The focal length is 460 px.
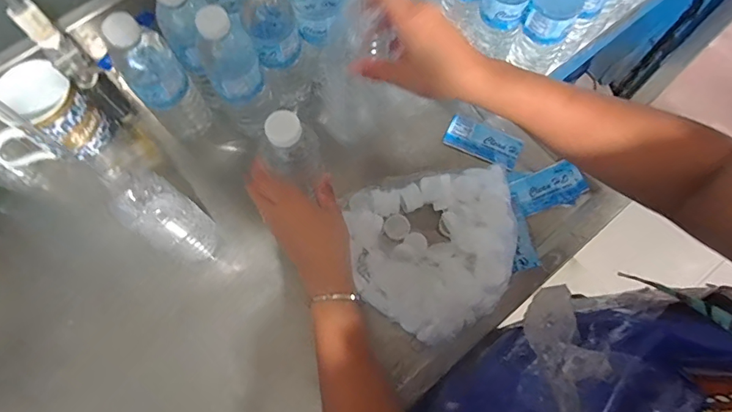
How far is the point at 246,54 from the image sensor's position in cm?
51.6

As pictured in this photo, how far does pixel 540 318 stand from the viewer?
34.5 cm

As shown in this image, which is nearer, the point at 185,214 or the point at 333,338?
the point at 333,338

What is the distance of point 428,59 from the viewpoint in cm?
40.3

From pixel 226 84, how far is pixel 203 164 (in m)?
0.145

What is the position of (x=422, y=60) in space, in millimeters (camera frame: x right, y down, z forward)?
(50, -129, 404)

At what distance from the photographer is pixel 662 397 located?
0.242 metres

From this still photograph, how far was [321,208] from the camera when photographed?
18.06 inches

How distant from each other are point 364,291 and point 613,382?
321 millimetres

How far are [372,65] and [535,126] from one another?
0.511 ft

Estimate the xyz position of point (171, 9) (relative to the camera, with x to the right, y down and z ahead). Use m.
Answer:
(-0.197, -0.199, 0.462)

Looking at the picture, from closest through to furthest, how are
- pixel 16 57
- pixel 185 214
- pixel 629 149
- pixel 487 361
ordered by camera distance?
pixel 629 149 < pixel 487 361 < pixel 185 214 < pixel 16 57

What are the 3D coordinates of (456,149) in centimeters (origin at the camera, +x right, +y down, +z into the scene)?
(12.1, -7.6, 61.1)

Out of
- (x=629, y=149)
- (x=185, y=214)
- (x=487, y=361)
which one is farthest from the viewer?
(x=185, y=214)

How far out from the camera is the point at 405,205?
1.869ft

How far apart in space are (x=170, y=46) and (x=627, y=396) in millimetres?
515

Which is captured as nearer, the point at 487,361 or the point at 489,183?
the point at 487,361

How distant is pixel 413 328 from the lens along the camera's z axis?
52.1cm

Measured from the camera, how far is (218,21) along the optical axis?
17.33 inches

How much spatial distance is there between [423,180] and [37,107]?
1.541 feet

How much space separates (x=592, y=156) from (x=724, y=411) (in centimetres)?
21.9

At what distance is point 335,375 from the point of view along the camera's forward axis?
15.71 inches
